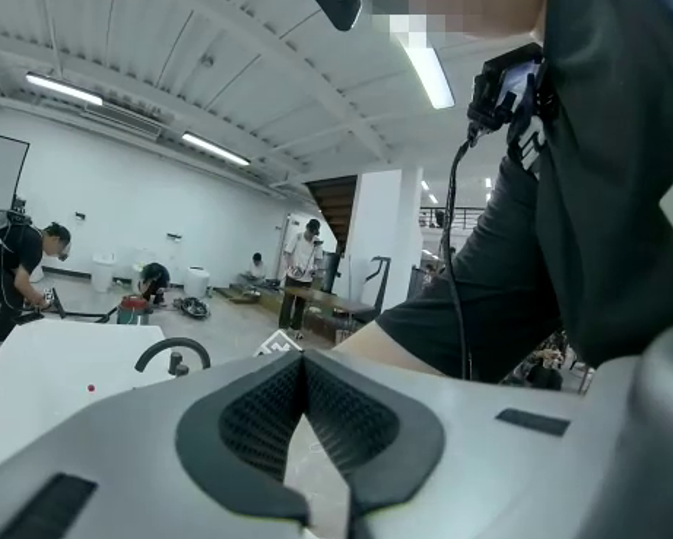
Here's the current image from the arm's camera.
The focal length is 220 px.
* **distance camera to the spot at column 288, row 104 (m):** 2.19
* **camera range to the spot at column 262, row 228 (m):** 5.16
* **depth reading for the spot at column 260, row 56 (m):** 1.44
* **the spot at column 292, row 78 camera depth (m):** 1.54
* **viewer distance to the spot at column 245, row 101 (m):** 2.13
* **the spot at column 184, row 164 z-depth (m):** 3.40
